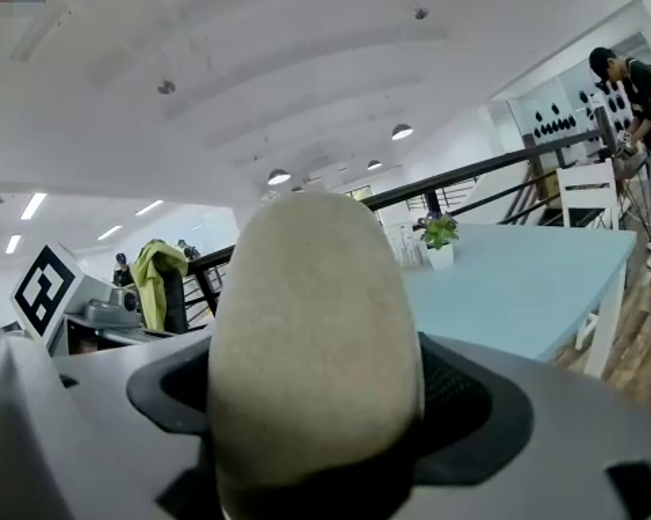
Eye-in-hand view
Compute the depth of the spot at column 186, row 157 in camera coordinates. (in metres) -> about 2.917 metres
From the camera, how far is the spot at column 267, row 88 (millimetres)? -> about 2650 millimetres
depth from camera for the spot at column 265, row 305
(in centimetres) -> about 8.2 centimetres
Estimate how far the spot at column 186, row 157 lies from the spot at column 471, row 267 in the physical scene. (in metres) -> about 4.173 metres
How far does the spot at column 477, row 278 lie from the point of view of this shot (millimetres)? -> about 411 millimetres
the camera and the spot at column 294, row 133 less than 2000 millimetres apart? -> no
